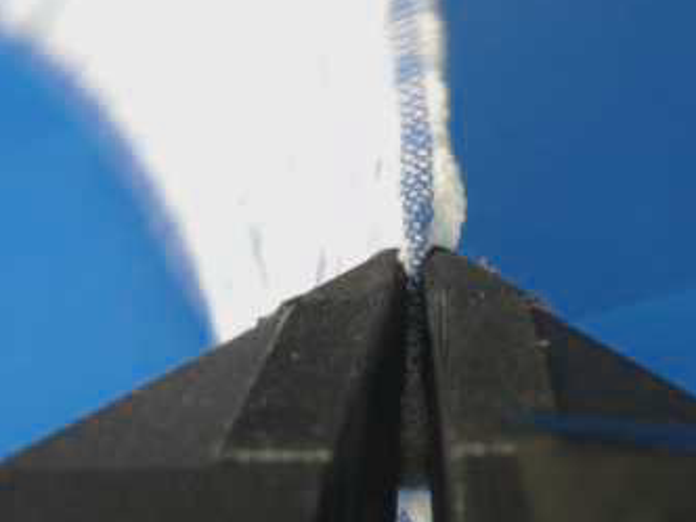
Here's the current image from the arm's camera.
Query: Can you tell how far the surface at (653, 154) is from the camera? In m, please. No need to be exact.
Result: 0.32
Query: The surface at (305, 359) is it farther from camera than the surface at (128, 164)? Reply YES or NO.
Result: NO
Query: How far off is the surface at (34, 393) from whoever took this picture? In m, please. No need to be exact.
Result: 0.32
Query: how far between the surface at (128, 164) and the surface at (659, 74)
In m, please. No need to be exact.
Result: 0.13
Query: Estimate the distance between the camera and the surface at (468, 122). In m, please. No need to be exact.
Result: 0.33
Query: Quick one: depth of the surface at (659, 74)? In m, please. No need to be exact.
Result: 0.33
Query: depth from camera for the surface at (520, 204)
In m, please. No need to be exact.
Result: 0.32
